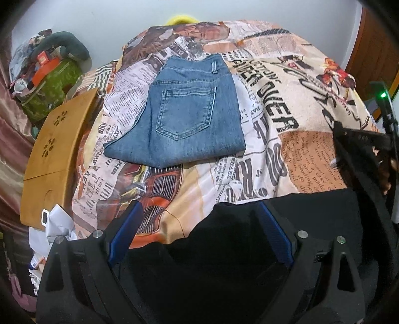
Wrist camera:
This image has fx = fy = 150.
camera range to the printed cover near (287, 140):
8in.
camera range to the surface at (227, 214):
5in.
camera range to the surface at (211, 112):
10in.
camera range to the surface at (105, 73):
22in.
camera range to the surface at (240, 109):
11in.
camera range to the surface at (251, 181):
8in.
